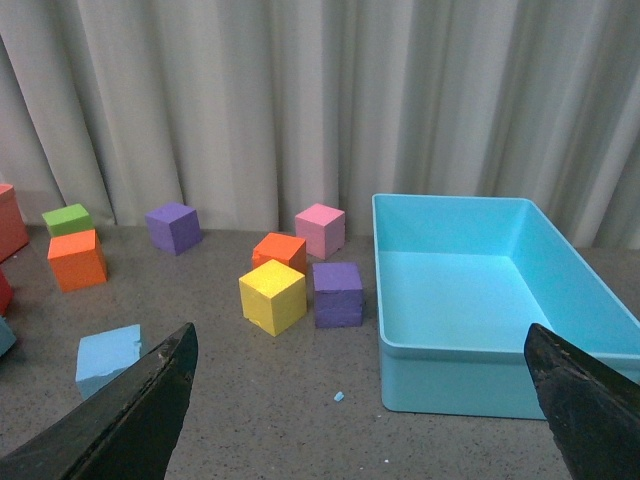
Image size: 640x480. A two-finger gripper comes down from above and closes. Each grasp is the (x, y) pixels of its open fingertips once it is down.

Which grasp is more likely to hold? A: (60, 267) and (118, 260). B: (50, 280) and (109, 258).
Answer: B

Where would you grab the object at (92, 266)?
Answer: [[48, 268], [110, 253]]

